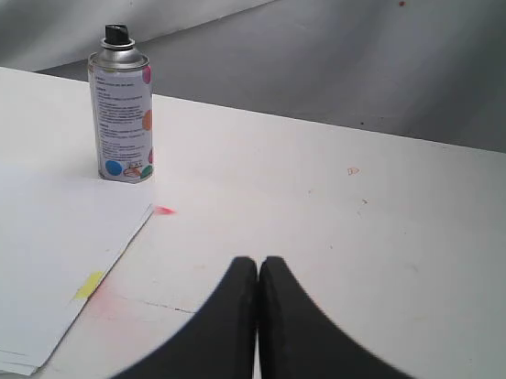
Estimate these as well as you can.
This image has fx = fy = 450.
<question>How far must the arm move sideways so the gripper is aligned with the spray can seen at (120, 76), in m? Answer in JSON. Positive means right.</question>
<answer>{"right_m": -0.122}</answer>
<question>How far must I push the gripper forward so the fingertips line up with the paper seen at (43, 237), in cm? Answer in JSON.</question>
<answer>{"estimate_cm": 27.1}</answer>
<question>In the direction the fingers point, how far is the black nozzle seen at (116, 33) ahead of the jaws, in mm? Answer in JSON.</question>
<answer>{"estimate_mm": 356}</answer>
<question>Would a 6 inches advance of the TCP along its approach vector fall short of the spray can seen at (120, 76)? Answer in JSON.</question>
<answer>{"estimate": true}</answer>
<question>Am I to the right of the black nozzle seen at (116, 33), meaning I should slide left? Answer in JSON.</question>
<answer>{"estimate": true}</answer>
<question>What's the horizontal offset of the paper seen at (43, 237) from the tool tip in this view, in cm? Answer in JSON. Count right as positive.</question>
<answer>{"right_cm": -18.6}</answer>
